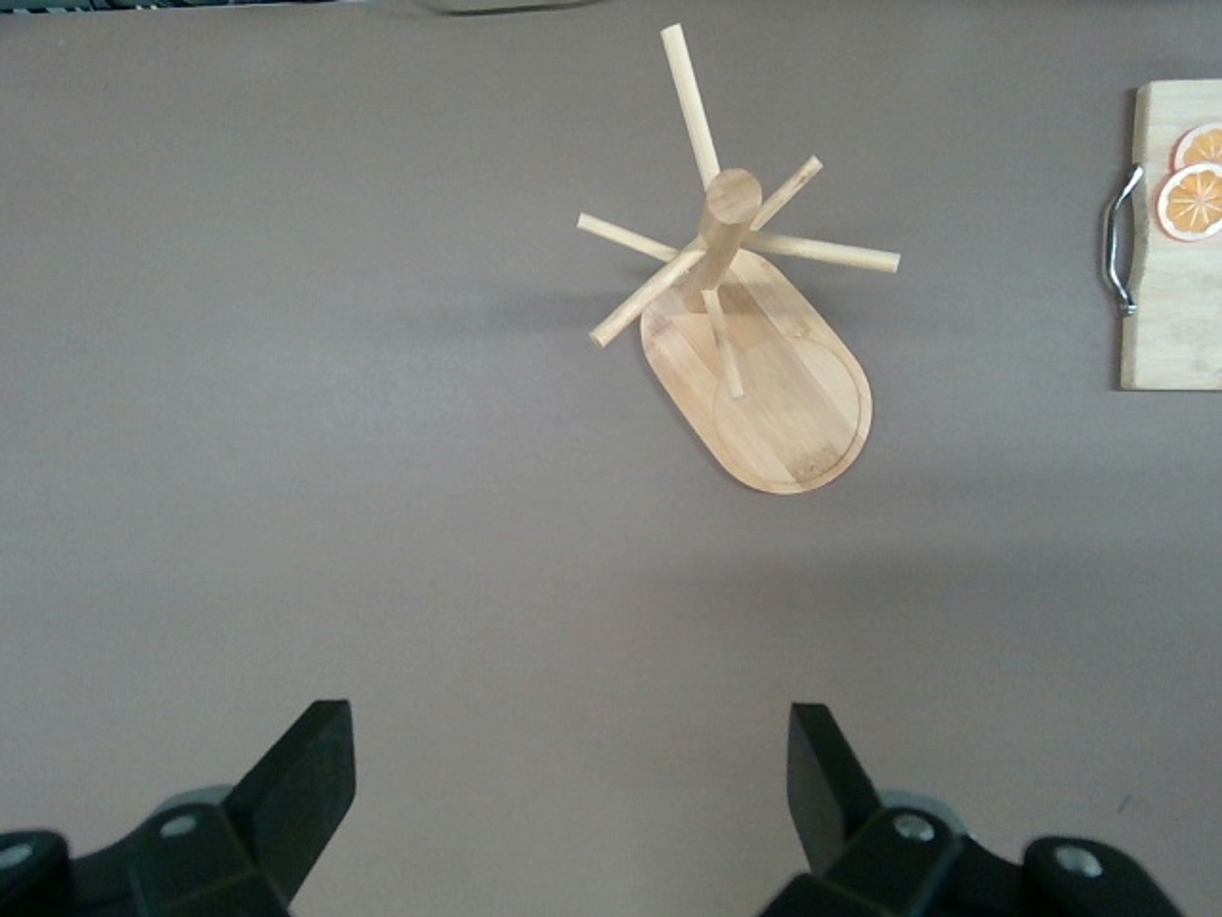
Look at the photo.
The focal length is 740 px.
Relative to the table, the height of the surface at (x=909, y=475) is 0.0 cm.
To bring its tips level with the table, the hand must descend 46.0 cm.
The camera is 62.0 cm above the table.
